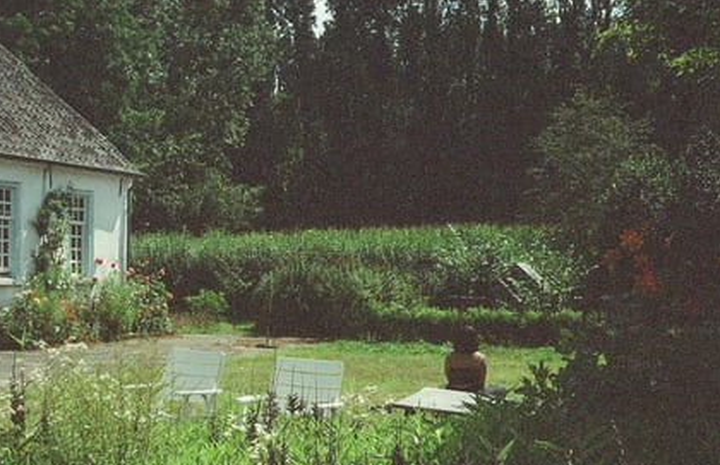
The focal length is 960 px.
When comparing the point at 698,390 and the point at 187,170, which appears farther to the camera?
the point at 187,170

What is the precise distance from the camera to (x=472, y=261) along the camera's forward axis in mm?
21017

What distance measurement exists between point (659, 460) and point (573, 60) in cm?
4426

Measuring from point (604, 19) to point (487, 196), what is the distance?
1091cm

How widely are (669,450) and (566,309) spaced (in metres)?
13.8

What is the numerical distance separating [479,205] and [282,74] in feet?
42.8

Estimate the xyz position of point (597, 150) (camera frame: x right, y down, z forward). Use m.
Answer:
(5.31, -1.86, 22.55)

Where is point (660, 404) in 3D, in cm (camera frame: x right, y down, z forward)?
(156, 90, 526)

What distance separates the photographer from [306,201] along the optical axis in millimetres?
47640

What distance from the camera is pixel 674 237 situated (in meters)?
6.50

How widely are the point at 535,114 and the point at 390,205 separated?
792 cm

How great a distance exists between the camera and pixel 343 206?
1872 inches

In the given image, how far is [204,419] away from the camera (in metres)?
6.54

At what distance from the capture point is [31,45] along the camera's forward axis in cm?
2544

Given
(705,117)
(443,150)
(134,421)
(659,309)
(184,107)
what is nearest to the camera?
(134,421)

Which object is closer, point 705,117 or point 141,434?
point 141,434

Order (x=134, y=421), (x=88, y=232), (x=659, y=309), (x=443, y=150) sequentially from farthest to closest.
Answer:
1. (x=443, y=150)
2. (x=88, y=232)
3. (x=659, y=309)
4. (x=134, y=421)

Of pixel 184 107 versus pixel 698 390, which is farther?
pixel 184 107

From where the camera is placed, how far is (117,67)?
27.2m

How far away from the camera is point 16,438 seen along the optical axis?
15.2 ft

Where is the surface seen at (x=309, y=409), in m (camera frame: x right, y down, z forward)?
(-0.36, 1.25, 6.80)

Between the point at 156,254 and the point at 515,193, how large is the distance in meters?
22.9

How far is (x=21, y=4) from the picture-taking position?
26228 mm
